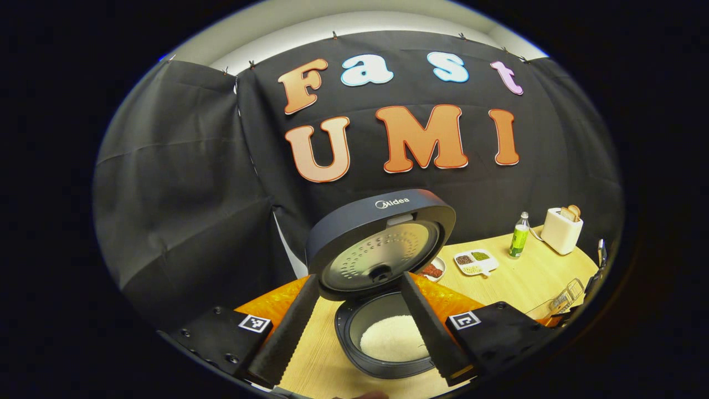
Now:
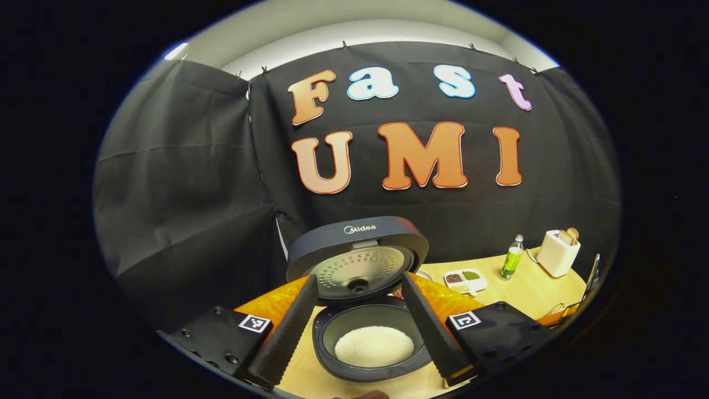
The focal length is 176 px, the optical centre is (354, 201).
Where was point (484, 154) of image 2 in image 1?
[482, 135]
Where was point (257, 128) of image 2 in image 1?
[247, 121]
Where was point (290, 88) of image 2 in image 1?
[280, 79]
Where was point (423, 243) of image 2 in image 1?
[451, 217]
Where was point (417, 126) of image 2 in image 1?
[415, 108]
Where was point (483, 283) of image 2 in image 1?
[494, 263]
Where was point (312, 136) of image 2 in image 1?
[307, 123]
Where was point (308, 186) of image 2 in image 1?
[305, 175]
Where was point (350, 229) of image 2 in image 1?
[383, 204]
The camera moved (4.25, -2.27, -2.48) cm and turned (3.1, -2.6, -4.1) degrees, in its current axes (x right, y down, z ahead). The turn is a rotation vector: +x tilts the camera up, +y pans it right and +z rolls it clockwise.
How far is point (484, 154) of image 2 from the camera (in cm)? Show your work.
Match in image 1: (482, 135)
Lens distortion: too large to triangulate
Depth by eye ≈ 54.2 cm
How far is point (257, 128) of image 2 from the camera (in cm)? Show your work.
Match in image 1: (247, 121)
Lens distortion: too large to triangulate
Depth by eye ≈ 85.7 cm
